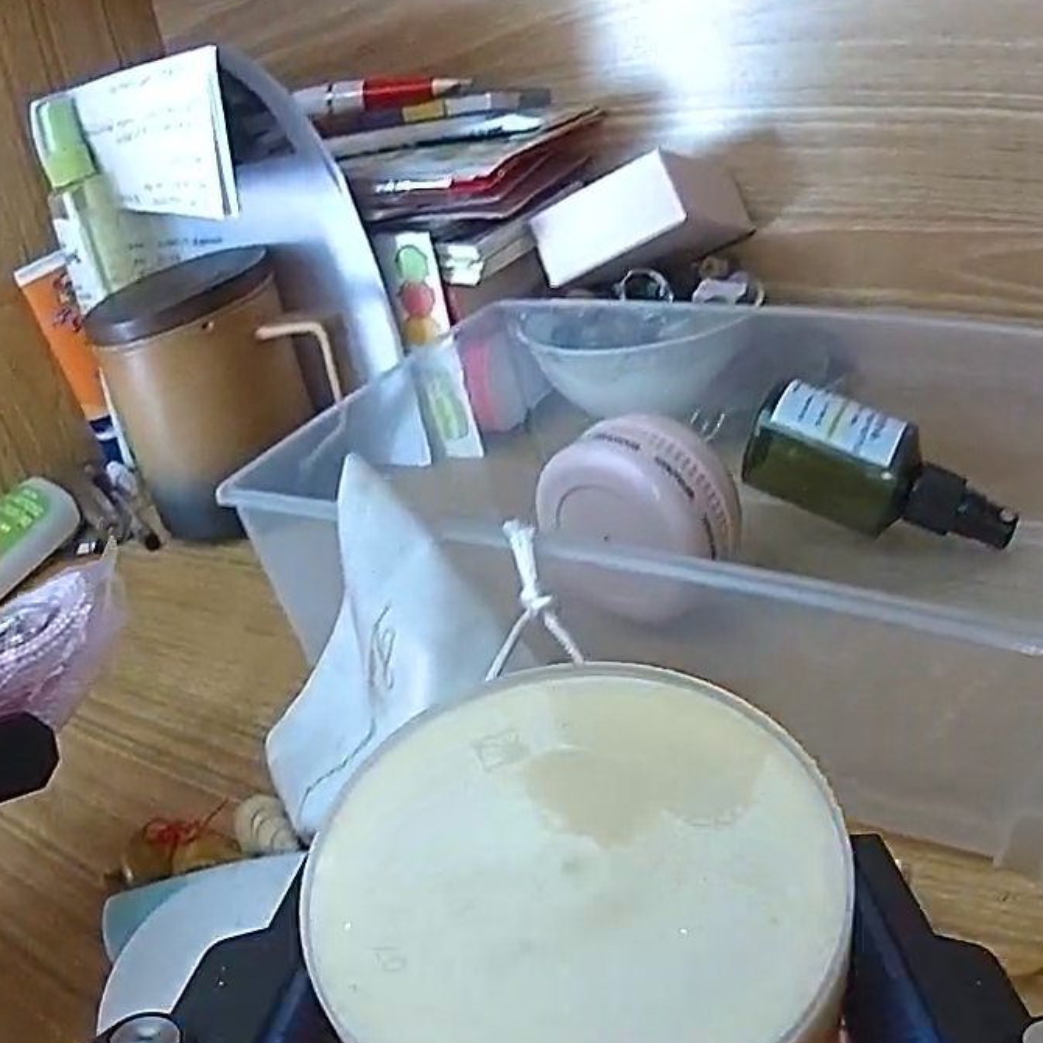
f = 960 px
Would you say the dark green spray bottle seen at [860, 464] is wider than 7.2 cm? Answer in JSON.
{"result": false}
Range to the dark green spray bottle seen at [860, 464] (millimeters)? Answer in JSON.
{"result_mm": 297}
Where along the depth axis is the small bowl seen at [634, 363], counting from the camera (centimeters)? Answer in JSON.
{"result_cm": 37.1}
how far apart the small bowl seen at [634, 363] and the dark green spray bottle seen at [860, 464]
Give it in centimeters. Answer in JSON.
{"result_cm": 11.4}
